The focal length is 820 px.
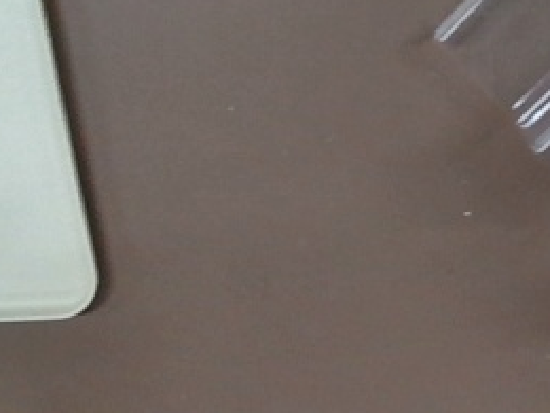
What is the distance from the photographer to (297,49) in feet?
1.78

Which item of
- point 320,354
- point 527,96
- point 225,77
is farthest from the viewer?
point 320,354

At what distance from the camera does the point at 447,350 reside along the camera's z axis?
58.0 cm

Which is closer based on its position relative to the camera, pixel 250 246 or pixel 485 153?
pixel 485 153

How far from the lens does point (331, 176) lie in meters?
0.56

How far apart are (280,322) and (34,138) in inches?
8.34

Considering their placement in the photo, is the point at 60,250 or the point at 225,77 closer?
the point at 225,77

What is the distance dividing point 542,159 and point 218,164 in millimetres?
220

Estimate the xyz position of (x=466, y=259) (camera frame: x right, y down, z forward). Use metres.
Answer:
(0.134, 0.037, 0.558)

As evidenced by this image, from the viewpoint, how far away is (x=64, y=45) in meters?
0.57

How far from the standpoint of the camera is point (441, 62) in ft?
1.72

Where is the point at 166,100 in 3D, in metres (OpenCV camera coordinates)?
(-0.071, -0.070, 0.570)

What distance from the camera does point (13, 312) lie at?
2.088 feet

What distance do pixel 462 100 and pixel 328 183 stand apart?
0.11 m

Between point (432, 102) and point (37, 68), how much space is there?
0.27 metres

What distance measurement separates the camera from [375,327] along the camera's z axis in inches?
23.07

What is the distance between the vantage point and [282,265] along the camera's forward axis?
587 millimetres

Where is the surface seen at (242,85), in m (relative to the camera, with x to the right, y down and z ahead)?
(-0.020, -0.080, 0.556)

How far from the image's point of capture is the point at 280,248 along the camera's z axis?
22.97 inches

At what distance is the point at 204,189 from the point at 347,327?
0.464 feet

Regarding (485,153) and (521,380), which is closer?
(485,153)

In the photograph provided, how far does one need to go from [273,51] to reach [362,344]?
216 mm

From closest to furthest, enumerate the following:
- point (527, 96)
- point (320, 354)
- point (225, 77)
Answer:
point (527, 96) → point (225, 77) → point (320, 354)
